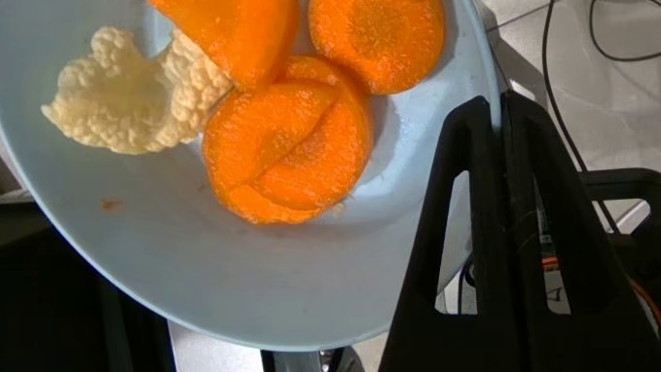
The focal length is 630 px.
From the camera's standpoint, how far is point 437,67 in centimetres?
15.3

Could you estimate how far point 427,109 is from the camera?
0.525 ft

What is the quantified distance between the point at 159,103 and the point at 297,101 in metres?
0.036

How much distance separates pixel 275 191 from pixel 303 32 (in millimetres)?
40

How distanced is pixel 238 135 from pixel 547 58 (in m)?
0.913

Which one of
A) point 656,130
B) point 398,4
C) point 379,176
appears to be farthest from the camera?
point 656,130

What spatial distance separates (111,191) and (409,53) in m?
0.084

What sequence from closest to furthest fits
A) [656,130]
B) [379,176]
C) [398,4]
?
[398,4] < [379,176] < [656,130]

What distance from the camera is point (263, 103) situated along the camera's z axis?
0.151 metres

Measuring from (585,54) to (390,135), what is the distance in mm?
894

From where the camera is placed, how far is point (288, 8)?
0.148 meters

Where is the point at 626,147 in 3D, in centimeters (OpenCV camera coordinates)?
(49.6, -6.3, 98.7)

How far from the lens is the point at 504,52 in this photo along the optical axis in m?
0.989

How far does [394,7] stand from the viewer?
14.0 centimetres

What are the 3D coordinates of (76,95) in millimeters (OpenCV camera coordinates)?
(-56, -21, 152)

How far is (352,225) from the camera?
7.12 inches

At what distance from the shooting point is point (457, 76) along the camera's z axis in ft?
0.500

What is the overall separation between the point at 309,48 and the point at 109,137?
51 millimetres

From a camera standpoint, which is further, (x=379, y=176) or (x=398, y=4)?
(x=379, y=176)

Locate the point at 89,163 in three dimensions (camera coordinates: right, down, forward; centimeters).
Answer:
(-5.9, -0.6, 16.9)

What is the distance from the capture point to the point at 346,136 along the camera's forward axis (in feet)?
0.499

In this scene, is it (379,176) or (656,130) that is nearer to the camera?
(379,176)

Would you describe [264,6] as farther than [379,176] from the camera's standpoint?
No
